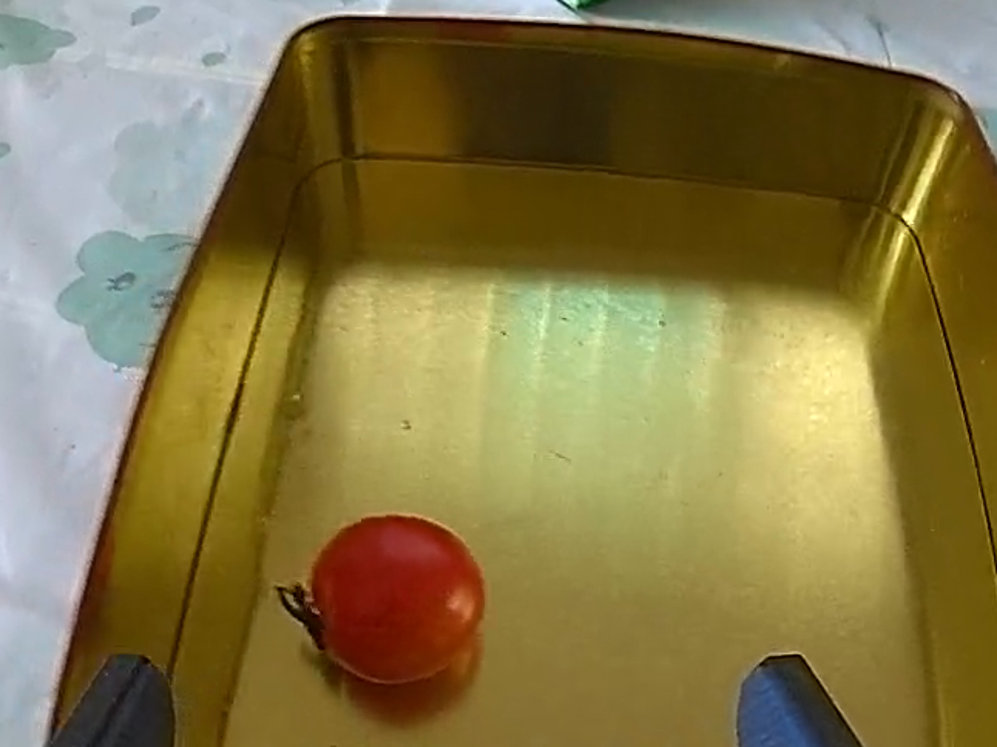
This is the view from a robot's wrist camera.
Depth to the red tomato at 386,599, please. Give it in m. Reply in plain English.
Estimated at 0.164 m.
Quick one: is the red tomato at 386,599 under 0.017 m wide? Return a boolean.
false
